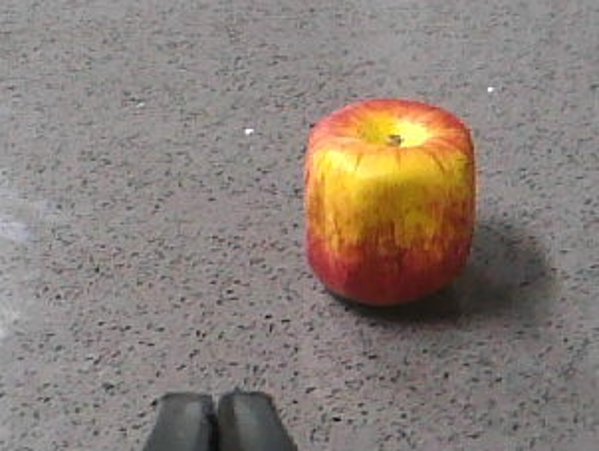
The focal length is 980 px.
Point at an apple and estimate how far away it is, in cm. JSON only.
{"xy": [389, 201], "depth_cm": 34.0}
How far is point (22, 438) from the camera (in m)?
0.336
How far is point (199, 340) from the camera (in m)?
0.369
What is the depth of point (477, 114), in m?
0.485
